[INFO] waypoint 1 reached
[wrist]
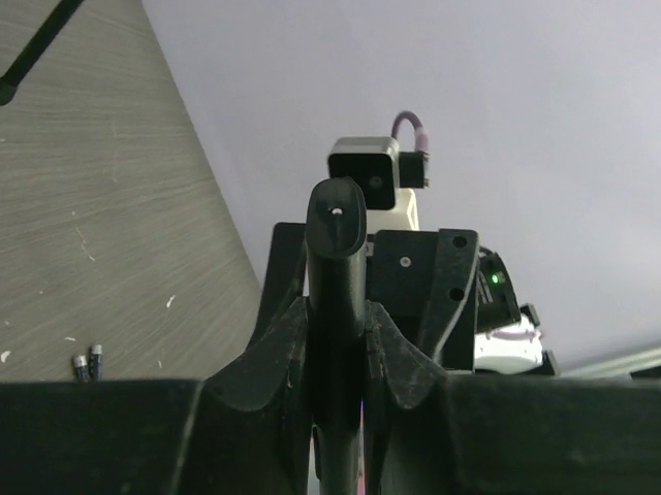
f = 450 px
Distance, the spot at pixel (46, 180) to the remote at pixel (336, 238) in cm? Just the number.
46.5
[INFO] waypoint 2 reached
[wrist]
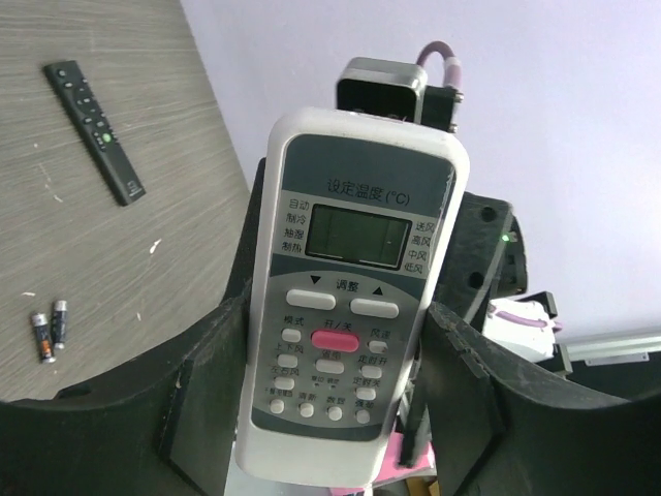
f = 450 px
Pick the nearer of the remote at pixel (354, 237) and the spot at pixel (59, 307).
remote at pixel (354, 237)
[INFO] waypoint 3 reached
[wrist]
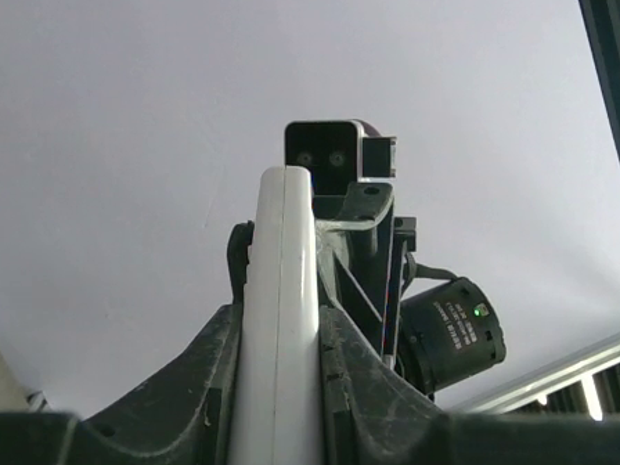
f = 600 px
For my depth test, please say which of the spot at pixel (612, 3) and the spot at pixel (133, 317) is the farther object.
spot at pixel (612, 3)
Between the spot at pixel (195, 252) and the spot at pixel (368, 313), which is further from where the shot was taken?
spot at pixel (195, 252)
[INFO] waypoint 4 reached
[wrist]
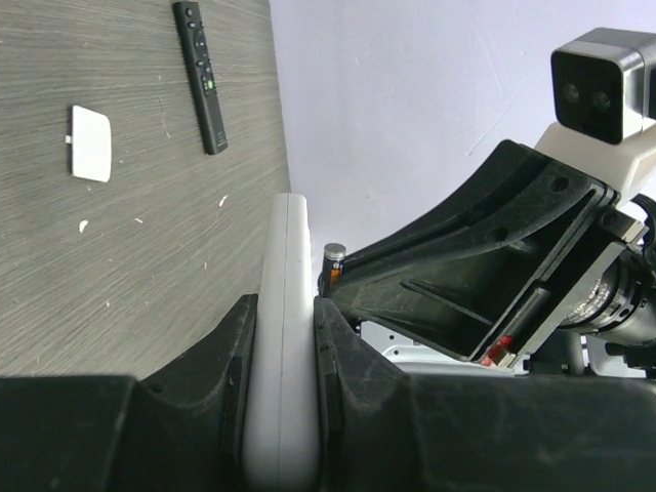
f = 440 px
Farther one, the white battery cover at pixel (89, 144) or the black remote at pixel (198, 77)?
black remote
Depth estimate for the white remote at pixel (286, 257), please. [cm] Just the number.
14.4
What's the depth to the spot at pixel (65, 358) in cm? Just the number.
27.8
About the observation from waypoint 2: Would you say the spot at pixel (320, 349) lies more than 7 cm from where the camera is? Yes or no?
Yes.
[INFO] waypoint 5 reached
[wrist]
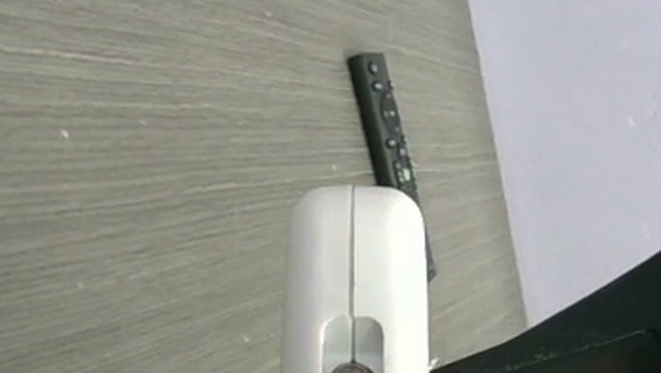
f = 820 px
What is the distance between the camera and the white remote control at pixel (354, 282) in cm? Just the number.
9.2
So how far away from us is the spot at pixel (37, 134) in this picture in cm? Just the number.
28.1
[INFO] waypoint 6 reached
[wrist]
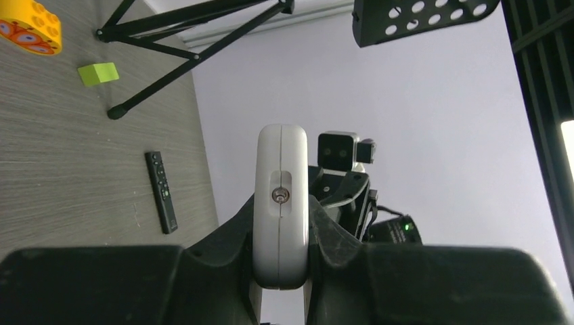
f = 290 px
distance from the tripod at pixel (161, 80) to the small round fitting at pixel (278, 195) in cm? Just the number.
41.2
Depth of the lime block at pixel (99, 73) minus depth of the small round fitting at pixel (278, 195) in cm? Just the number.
30.9
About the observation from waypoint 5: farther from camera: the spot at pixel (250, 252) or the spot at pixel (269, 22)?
spot at pixel (269, 22)
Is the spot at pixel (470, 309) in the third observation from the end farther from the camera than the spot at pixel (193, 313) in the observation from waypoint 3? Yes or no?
No.
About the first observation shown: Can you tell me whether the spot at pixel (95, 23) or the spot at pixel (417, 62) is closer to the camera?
spot at pixel (95, 23)
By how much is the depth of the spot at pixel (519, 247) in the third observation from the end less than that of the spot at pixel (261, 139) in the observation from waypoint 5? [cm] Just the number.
21.0
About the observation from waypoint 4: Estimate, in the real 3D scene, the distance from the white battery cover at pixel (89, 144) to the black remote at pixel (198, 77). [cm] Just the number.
18.0
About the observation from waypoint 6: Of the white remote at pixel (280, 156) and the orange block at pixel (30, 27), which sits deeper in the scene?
orange block
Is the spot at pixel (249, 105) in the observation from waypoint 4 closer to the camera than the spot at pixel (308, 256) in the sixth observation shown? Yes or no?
No.
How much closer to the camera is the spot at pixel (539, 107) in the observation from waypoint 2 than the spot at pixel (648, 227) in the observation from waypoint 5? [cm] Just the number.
10.8
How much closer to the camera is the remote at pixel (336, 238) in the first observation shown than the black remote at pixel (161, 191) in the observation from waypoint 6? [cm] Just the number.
42.2
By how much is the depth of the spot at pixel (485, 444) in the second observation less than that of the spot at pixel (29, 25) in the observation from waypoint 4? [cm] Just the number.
18.2
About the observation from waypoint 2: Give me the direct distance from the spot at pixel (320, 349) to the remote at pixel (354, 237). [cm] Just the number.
3.6
